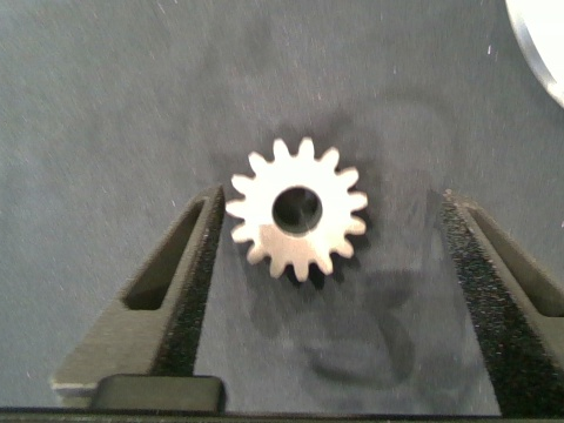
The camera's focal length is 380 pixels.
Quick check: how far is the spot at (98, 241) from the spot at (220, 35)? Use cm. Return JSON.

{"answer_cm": 8.4}

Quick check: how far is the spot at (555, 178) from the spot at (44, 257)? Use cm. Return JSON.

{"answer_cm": 19.0}

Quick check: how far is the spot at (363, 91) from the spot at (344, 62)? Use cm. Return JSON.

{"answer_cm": 1.2}

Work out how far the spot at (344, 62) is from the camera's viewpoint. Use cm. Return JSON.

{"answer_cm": 13.1}

